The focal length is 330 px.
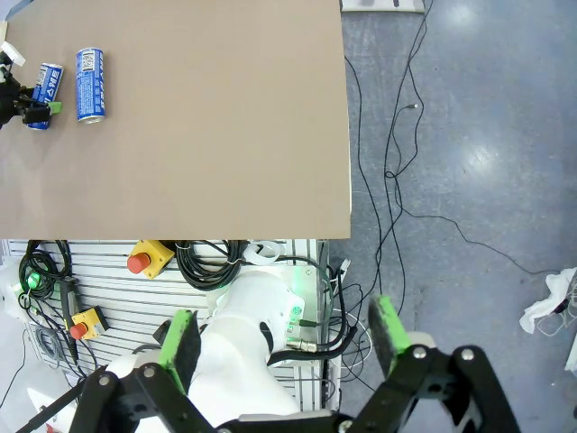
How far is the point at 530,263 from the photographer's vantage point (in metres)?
1.253

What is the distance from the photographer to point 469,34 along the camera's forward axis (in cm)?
110.8

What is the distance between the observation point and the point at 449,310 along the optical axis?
135.9 centimetres

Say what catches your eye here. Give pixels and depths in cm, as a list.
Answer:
- brown table (225,117): 47.1 cm
- floor (451,135): 121.7 cm

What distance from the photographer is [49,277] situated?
0.731 meters

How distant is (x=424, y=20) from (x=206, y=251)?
1.288 m

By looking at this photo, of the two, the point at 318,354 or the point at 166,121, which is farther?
the point at 318,354

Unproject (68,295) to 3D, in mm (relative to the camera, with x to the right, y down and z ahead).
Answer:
(-600, 201, 727)

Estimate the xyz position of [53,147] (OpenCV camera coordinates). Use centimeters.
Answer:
(-48.3, -15.1, 53.0)

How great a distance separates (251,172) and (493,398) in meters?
0.445

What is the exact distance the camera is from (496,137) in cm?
118.2

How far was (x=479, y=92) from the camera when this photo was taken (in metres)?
1.158

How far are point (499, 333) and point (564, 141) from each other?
3.313 feet

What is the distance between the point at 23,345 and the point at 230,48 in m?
1.220

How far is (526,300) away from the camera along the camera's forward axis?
128.7 cm

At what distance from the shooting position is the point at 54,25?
475mm

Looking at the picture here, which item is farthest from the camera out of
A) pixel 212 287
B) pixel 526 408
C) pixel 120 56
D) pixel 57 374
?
pixel 526 408

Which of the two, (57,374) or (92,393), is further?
(57,374)
